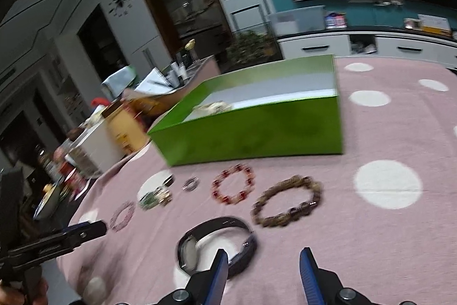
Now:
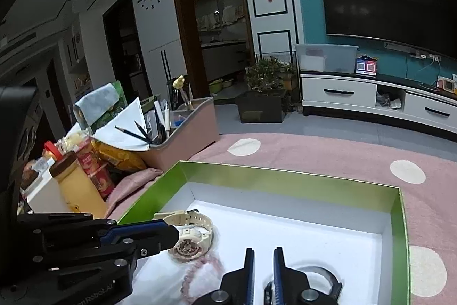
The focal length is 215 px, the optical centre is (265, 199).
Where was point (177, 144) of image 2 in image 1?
[195, 86]
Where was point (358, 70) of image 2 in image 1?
[328, 26]
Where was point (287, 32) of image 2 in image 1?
[258, 6]
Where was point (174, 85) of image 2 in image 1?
[188, 46]
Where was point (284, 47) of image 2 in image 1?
[258, 20]
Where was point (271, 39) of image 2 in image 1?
[244, 15]
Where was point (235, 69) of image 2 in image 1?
[217, 52]
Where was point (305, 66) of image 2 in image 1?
[280, 32]
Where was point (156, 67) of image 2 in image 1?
[142, 66]
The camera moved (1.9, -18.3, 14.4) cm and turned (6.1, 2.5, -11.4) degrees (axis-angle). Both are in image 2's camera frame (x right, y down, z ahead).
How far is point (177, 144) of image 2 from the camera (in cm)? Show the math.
Match in image 1: (195, 86)
Lens distortion: too large to triangulate
Estimated depth ≈ 38.9 cm
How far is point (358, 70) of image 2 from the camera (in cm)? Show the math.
Match in image 1: (328, 26)
Lens distortion: too large to triangulate
Estimated depth ≈ 133.0 cm
